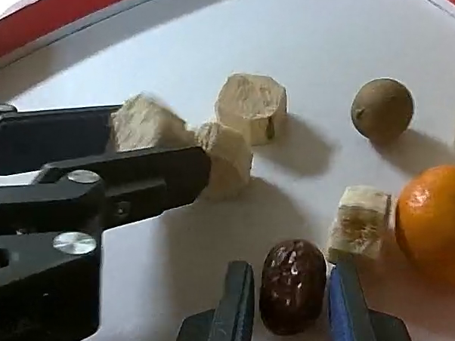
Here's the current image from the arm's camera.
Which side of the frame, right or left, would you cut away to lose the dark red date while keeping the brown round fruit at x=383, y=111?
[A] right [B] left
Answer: [B] left
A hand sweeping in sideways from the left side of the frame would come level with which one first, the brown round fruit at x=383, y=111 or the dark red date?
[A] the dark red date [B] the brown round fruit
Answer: [A] the dark red date
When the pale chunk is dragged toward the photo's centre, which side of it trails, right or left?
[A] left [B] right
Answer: [B] right
